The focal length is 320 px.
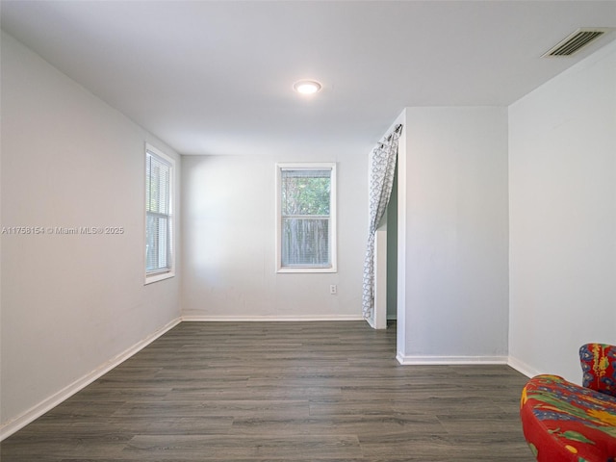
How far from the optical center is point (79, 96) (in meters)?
2.48

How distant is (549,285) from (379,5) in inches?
91.5

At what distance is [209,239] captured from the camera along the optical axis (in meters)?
4.55

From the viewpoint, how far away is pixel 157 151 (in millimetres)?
3809

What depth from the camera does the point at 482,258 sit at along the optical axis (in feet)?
9.62

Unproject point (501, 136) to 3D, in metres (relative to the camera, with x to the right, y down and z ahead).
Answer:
(1.80, -0.88, 2.95)

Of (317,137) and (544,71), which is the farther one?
(317,137)

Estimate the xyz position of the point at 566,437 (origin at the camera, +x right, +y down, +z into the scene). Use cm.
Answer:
(96, 76, 117)

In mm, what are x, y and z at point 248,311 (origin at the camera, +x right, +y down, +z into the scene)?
(-845, 1148, 4539)

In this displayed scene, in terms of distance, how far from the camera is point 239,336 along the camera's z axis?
12.5ft

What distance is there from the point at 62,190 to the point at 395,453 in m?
2.77

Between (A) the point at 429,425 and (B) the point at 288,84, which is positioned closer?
(A) the point at 429,425

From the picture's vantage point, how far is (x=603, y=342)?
203 centimetres

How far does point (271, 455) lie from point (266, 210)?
3.24 metres

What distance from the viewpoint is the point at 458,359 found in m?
2.95

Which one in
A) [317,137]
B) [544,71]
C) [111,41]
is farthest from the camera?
[317,137]

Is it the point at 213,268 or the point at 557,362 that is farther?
the point at 213,268

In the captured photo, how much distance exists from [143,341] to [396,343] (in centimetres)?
277

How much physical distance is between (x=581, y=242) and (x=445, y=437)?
5.18ft

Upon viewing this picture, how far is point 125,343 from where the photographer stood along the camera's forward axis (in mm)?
3102

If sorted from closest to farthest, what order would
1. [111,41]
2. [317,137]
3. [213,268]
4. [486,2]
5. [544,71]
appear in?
[486,2] → [111,41] → [544,71] → [317,137] → [213,268]

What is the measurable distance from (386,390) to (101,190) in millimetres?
2884

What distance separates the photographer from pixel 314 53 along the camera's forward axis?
2.03m
